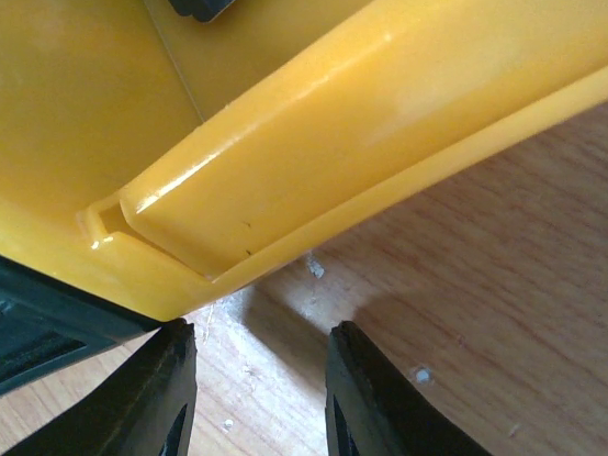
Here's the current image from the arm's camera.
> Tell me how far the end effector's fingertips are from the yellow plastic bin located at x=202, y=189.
about 5.2 cm
